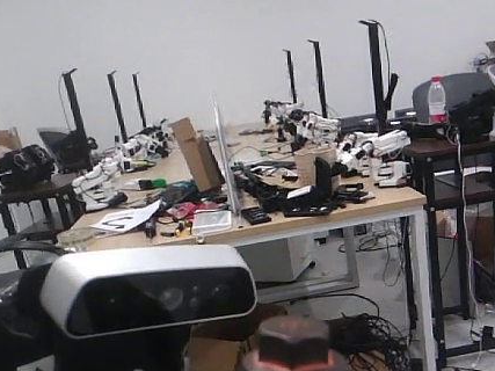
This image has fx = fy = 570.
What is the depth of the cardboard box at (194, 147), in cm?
208.7
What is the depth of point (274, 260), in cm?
311.5
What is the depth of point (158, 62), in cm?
419.1
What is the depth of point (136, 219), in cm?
192.9
